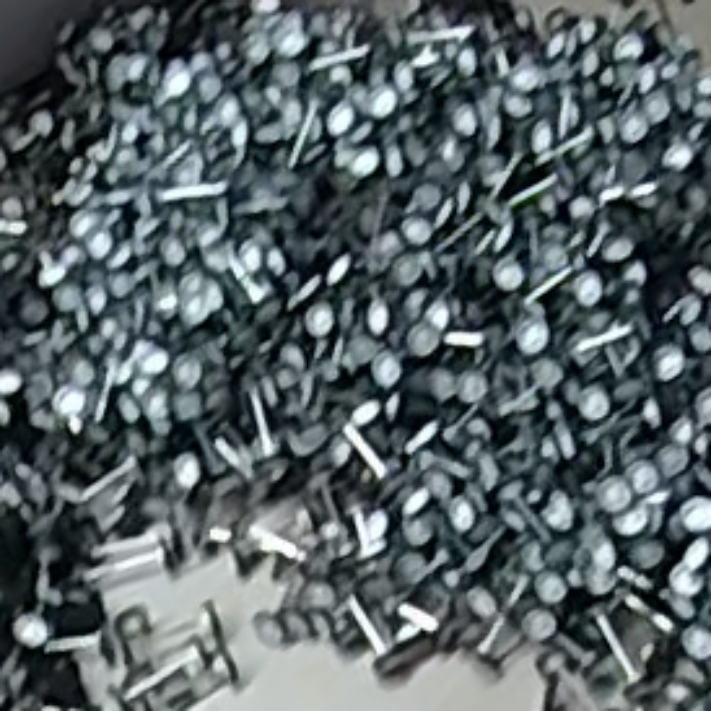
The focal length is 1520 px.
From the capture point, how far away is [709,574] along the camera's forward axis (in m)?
0.41

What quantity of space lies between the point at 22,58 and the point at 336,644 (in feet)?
1.08

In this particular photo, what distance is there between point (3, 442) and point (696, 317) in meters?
0.22

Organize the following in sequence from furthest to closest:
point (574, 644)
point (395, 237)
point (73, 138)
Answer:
1. point (73, 138)
2. point (395, 237)
3. point (574, 644)

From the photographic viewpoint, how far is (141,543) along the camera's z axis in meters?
0.46

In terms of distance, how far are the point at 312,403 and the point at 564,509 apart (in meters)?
0.09

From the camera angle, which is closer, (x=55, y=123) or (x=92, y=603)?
(x=92, y=603)

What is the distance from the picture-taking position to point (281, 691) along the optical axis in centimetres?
42.0

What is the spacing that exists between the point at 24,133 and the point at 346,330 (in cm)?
18.9

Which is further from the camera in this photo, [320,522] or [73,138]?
[73,138]

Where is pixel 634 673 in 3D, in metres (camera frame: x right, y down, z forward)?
(0.077, 0.088, 0.413)

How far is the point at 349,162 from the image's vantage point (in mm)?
487

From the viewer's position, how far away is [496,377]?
443 millimetres

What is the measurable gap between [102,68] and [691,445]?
277 mm

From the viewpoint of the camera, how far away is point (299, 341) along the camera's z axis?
0.46 metres

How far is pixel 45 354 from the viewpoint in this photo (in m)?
0.51

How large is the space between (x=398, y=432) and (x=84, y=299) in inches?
4.68

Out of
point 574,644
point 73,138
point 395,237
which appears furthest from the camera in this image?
point 73,138

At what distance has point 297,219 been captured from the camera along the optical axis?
481mm

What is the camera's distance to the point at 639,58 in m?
0.54

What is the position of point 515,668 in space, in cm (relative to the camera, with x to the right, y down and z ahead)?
(4.5, 8.8, 42.1)

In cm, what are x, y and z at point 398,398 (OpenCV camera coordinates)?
(1.3, 1.3, 45.3)

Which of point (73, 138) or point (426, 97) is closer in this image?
point (426, 97)
